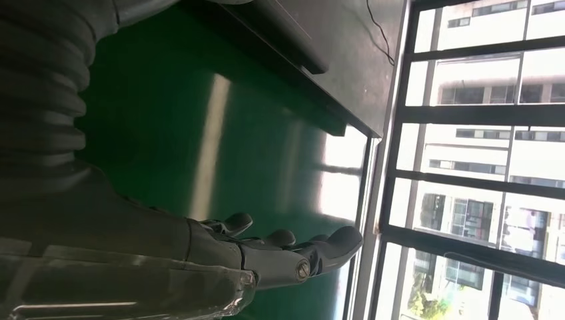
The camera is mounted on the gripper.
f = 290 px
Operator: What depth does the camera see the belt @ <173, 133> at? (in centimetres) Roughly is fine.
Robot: Approximately 35 cm.
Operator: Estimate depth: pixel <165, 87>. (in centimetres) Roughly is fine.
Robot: The camera is 34 cm from pixel <165, 87>.
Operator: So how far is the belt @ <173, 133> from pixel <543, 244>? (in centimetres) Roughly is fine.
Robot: Best guess: 260 cm.
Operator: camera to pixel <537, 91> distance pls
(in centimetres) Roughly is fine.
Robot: It's roughly 209 cm from the lens.
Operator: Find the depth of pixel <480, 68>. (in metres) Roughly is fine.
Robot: I'd say 2.28 m.
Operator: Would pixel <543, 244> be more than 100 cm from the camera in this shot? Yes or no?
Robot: Yes
